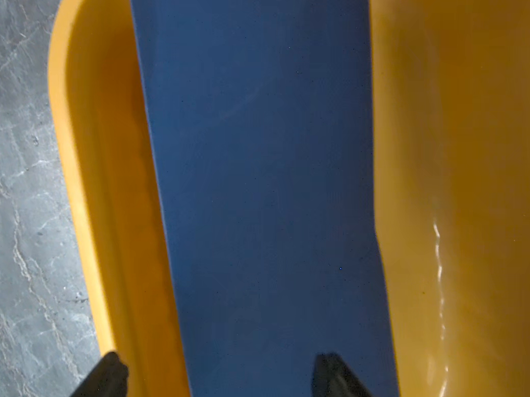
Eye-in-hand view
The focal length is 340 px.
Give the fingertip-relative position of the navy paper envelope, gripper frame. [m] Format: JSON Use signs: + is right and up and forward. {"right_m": 0.007, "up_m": 0.072, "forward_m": 0.066}
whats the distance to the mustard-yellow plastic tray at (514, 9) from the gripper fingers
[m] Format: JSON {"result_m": 0.142}
